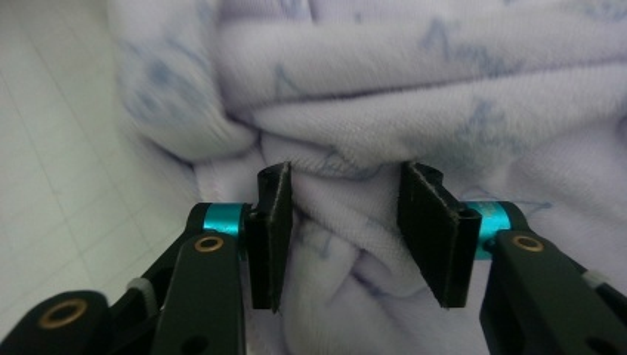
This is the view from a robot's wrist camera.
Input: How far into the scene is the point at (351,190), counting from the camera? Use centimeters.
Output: ~10.5 cm
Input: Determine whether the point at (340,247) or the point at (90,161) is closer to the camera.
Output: The point at (340,247)
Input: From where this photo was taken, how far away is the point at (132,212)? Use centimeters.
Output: ~13.2 cm
